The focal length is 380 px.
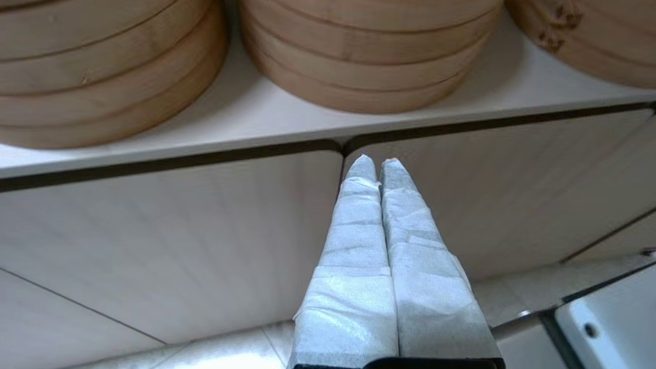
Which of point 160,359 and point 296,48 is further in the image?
point 160,359

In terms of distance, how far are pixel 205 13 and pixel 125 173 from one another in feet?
0.527

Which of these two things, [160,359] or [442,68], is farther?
[160,359]

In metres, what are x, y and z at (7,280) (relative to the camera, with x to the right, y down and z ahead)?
(-0.415, 0.125, 0.507)

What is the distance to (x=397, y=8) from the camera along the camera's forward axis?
26.5 centimetres

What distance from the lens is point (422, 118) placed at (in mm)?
364

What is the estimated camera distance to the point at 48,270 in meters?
0.502

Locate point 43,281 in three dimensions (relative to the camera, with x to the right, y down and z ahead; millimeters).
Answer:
(-391, 133, 534)

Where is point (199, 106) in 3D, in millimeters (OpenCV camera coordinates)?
(-119, -72, 359)

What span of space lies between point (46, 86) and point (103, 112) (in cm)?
4.1

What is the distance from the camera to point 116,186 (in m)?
0.367

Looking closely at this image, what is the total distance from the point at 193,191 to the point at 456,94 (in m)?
0.286

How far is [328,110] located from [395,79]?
72 millimetres

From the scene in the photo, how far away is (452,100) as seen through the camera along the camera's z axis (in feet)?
1.235

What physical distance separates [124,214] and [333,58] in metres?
0.278

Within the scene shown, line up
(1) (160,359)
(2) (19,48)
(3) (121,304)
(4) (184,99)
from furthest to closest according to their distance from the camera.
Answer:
(1) (160,359) → (3) (121,304) → (4) (184,99) → (2) (19,48)

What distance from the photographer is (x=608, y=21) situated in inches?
14.51

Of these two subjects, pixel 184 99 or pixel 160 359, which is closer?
pixel 184 99

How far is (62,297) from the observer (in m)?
0.603

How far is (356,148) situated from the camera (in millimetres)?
385

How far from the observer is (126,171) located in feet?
1.172

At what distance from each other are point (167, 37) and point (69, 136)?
0.116m

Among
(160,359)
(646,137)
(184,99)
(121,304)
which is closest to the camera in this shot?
(184,99)
